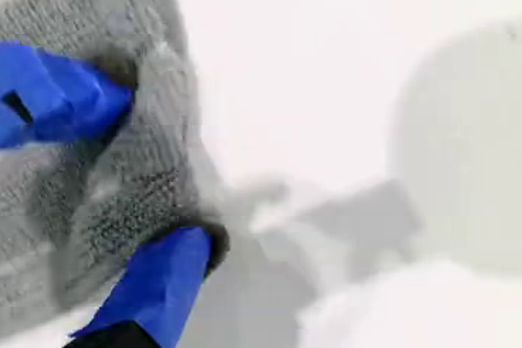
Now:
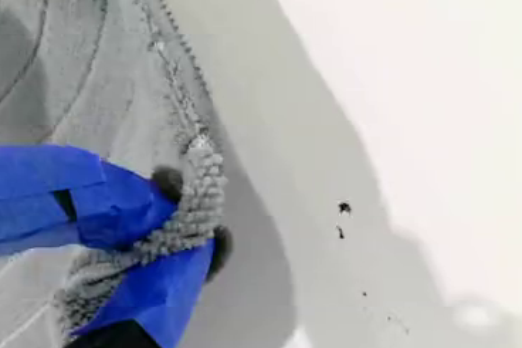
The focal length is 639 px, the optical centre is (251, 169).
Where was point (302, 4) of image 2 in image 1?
out of view
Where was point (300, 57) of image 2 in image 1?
out of view
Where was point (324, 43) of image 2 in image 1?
out of view
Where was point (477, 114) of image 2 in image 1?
out of view
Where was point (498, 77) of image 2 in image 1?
out of view
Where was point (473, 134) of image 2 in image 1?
out of view
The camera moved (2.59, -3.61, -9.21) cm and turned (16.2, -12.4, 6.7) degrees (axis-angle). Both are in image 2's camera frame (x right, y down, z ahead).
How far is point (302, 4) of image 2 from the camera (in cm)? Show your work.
Match in image 1: out of view, so can't triangulate
Depth by eye ≈ 19.6 cm
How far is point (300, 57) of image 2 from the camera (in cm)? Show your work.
Match in image 1: out of view, so can't triangulate
Depth by eye ≈ 20.0 cm
